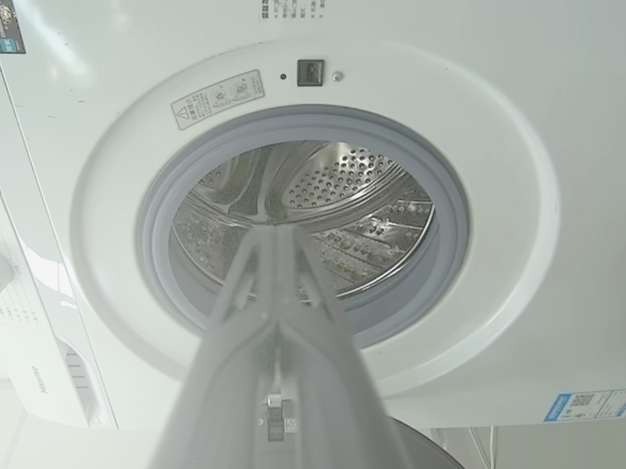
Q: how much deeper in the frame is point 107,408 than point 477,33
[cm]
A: 28.1
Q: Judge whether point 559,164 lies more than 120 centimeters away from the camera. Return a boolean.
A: False
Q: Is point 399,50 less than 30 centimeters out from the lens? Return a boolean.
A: False
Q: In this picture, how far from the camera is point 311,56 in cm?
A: 41.9
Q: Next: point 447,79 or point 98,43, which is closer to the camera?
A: point 98,43
